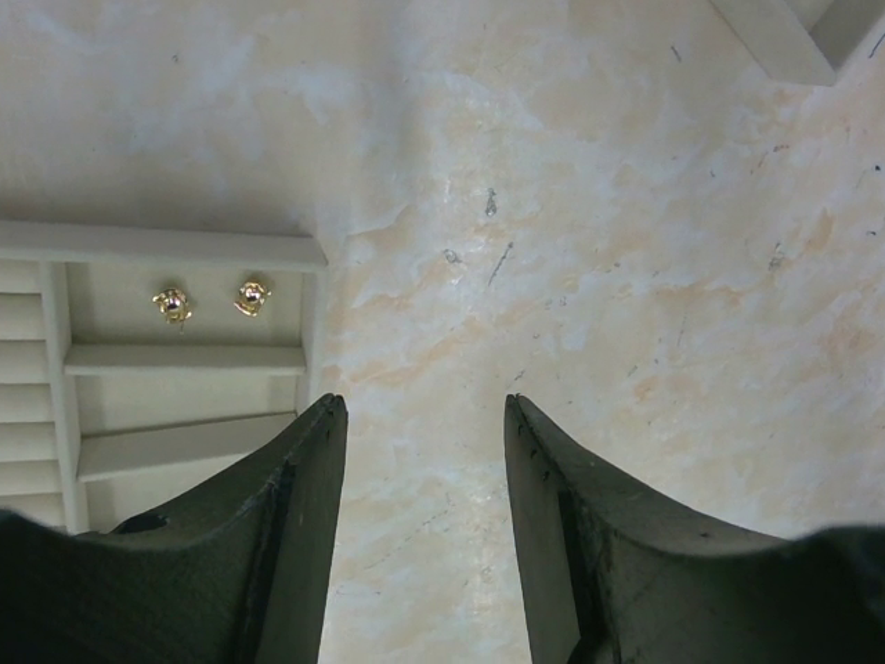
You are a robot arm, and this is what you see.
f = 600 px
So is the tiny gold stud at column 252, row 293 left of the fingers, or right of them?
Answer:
left
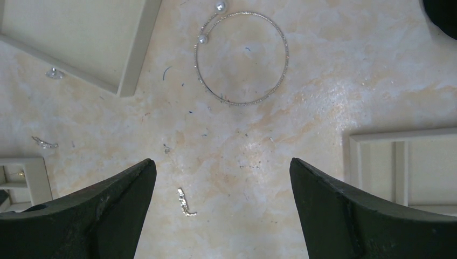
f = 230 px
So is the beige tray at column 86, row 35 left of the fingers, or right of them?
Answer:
left
